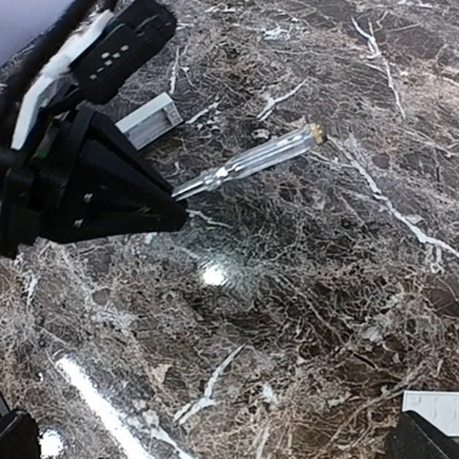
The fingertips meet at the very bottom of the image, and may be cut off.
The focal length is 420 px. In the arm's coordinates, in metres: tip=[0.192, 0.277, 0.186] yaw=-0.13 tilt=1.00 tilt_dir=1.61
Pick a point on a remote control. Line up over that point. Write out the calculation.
Remote control: at (149, 119)
Going straight down, the gripper lands at: (282, 445)
Error right in the image ~ -0.104 m
Error up in the image ~ 0.285 m
Image right, in the arm's axes = (cos(yaw), sin(yaw)) = (cos(-0.13), sin(-0.13)) = (0.992, -0.130)
Image up, in the arm's axes = (-sin(yaw), cos(yaw)) = (0.130, 0.992)
Move = error right * image right + error up * image up = -0.104 * (0.992, -0.130) + 0.285 * (0.130, 0.992) = (-0.066, 0.296) m
Target = tip + move = (0.192, 0.277) + (-0.066, 0.296) = (0.126, 0.573) m
Length of the move = sqrt((-0.066)**2 + 0.296**2) = 0.303 m
Already lined up (within 0.02 m)? 0.303 >= 0.02, so no
